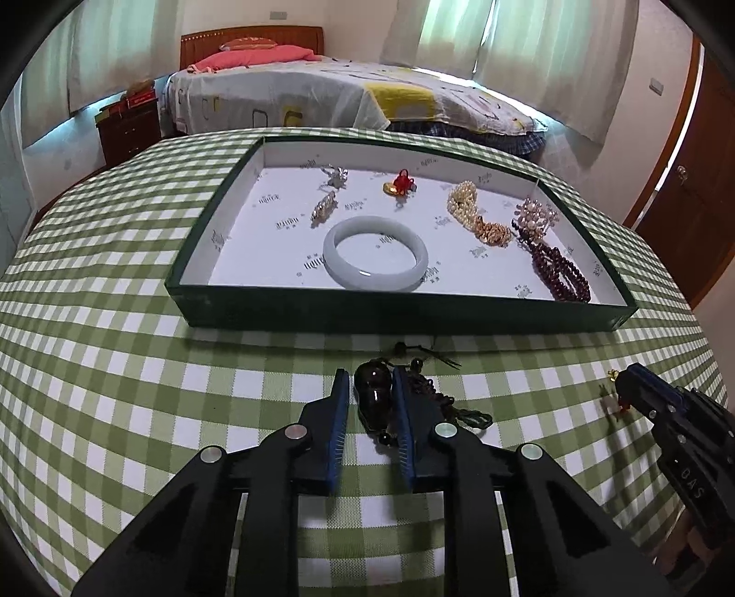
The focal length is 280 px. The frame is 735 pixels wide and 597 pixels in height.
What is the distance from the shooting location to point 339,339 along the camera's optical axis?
0.145 meters

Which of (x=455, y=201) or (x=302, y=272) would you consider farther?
(x=455, y=201)

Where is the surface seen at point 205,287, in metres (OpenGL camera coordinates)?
(-0.073, 0.009, -0.108)

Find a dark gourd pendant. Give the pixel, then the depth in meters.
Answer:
(375,395), 0.113 meters

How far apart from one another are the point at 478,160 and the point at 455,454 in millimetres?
307

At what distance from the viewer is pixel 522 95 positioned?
43.22 inches

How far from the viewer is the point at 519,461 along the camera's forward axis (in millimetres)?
60

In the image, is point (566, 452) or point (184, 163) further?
point (184, 163)

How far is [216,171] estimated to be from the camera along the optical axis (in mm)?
250

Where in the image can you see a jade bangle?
(375, 260)

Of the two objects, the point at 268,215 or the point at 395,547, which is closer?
the point at 395,547

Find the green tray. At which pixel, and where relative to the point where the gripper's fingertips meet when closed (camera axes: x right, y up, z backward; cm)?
(404, 317), offset (1.7, 3.0, -0.6)

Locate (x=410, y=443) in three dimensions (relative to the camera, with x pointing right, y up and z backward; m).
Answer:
(0.011, -0.039, -0.073)

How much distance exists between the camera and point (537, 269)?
0.213 meters

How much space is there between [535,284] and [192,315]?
0.238 meters

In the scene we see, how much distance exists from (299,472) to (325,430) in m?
0.018

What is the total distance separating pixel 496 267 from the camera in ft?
0.664

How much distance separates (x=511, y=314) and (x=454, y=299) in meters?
0.042

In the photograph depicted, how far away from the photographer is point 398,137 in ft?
1.375

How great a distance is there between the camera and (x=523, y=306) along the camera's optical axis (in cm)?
13.6
